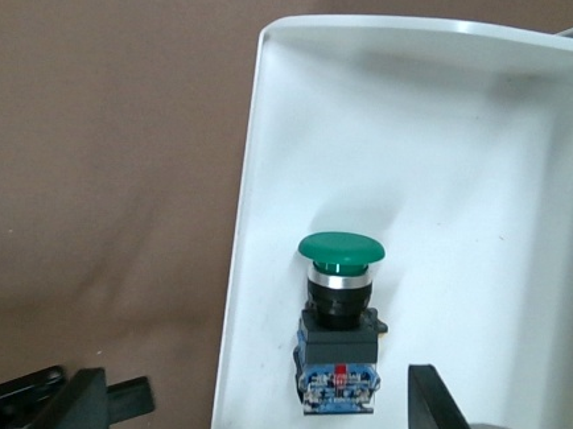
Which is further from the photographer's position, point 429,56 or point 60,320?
point 60,320

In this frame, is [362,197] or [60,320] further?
[60,320]

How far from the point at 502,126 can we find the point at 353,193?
0.266ft

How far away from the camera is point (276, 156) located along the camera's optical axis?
0.241m

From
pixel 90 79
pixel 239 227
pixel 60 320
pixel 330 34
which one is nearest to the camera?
pixel 330 34

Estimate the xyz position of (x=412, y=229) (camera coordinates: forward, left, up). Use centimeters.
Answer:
(25.3, -6.2, -0.7)

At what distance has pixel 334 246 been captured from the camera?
227 millimetres

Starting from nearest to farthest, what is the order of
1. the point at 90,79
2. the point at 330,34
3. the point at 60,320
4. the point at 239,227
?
1. the point at 330,34
2. the point at 239,227
3. the point at 90,79
4. the point at 60,320

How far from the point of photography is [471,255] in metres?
0.258

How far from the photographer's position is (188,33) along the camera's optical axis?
0.307 meters

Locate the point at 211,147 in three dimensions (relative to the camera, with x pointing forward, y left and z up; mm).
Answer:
(321, 47, 43)

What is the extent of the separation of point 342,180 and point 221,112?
0.110 meters

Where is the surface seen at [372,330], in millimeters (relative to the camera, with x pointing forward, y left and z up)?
(231, -39, -52)

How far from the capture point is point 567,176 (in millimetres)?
246

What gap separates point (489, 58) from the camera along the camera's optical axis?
22.2 cm

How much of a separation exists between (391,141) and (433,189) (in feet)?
0.106

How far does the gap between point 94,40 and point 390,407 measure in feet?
0.881

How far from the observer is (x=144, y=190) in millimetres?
322

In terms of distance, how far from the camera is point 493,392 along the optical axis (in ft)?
0.892

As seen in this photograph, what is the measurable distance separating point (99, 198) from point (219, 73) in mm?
109

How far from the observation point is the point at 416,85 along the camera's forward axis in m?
0.240
